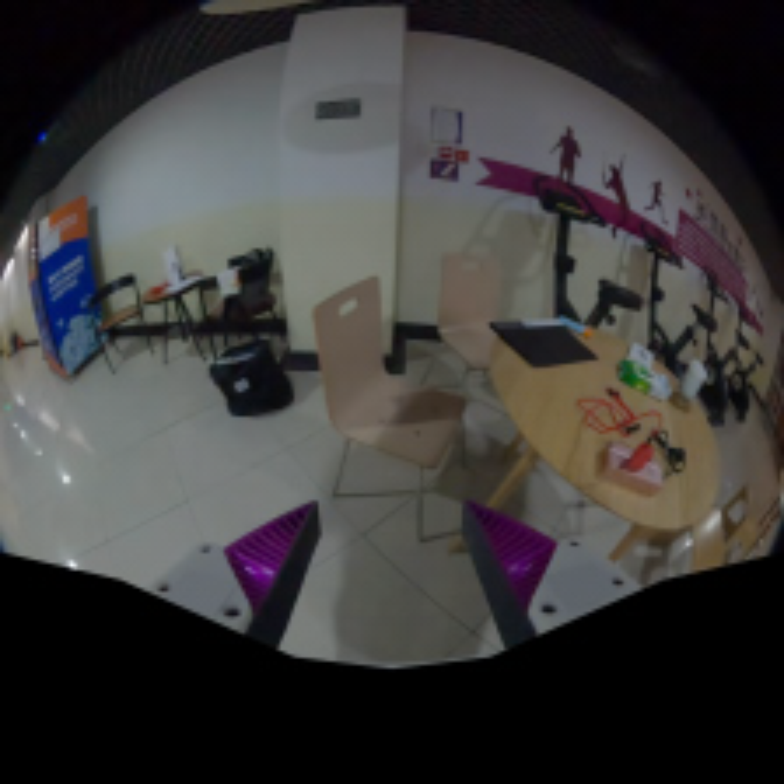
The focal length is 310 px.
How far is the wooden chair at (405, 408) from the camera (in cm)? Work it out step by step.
Actual size ≈ 52.2 cm
Edge pixels: (332, 417), (464, 402)
Apparent size = √((464 − 332)² + (417 − 402)²) = 133 px
Depth = focal length × actual size / apparent size = 310 × 52.2 / 133 = 121.7 cm
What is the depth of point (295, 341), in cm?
198.0
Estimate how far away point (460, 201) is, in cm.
180.8
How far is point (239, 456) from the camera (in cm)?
139.6
